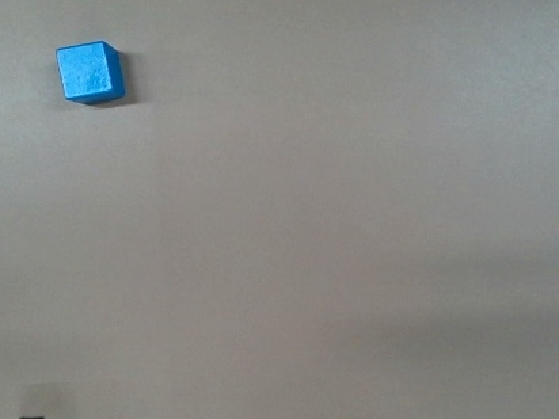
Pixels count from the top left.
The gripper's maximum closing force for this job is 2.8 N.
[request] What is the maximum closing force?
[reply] The maximum closing force is 2.8 N.
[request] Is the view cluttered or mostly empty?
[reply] It is mostly empty.
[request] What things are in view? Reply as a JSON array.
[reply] ["blue cube", "plain grey surface", "small dark sliver at the bottom-left edge"]
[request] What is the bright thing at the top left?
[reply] A blue cube
[request] Guess how far the blue cube seen at (90, 72) is from the lens. Give it in m.
[reply] around 0.506m
[request] How wide does the blue cube seen at (90, 72) measure? Give it in m.
[reply] around 0.061m
